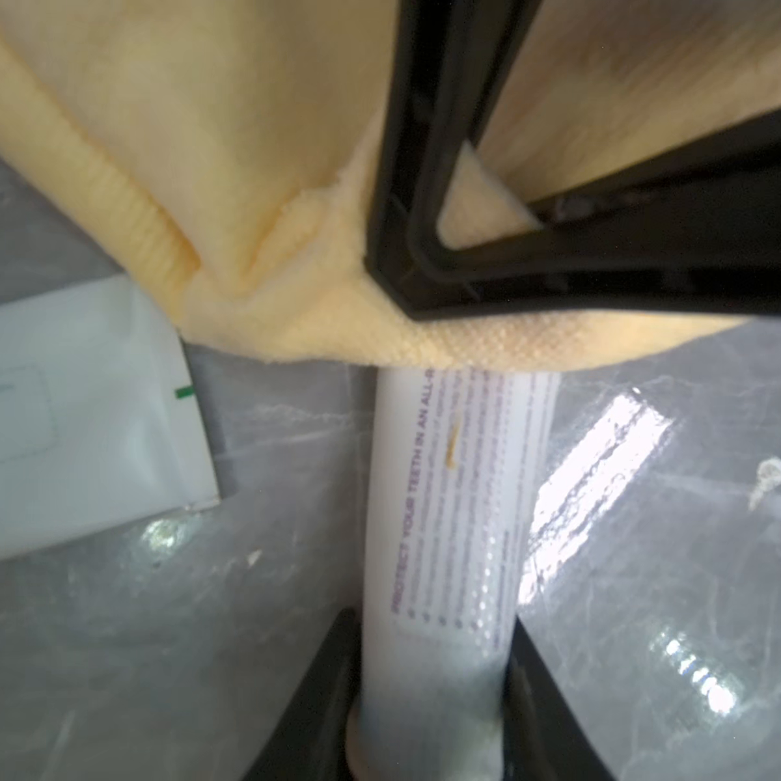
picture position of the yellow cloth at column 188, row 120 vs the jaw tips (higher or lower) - Higher.
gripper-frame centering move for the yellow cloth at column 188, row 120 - Left 0.043 m, up 0.092 m.
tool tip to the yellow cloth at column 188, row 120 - 0.105 m.
